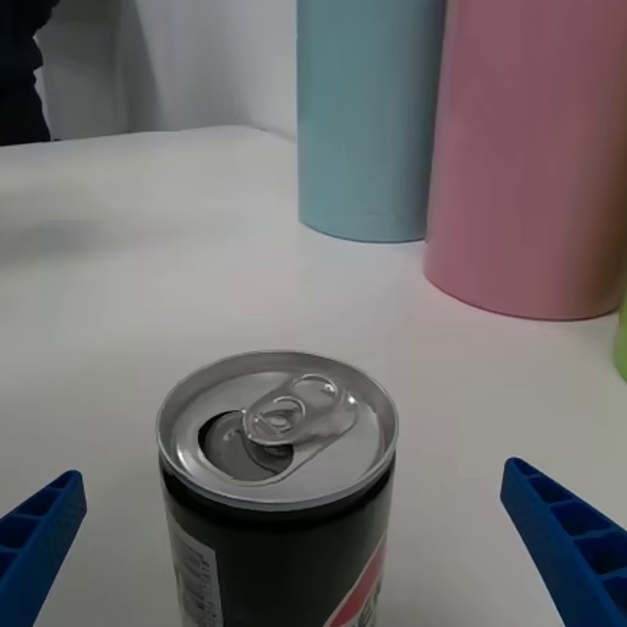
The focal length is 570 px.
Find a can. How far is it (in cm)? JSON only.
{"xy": [278, 500], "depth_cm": 10.5}
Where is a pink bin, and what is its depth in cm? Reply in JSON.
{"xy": [538, 176], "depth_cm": 33.8}
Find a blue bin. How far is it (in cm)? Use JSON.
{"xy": [369, 45], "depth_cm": 41.9}
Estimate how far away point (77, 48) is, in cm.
175.4
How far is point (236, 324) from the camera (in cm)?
37.2
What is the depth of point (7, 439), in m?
0.271
